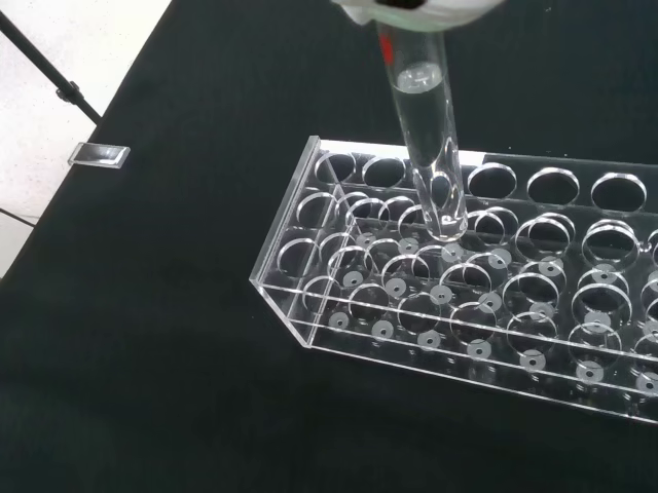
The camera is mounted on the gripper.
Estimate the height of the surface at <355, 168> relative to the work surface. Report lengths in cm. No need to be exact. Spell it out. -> six centimetres
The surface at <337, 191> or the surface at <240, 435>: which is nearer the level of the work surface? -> the surface at <240, 435>
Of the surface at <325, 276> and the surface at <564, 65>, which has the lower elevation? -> the surface at <564, 65>
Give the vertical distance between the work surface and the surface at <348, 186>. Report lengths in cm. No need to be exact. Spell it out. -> four centimetres
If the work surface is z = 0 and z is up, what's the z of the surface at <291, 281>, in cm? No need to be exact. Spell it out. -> five centimetres
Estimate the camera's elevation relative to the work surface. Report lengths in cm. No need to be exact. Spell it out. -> twenty-nine centimetres
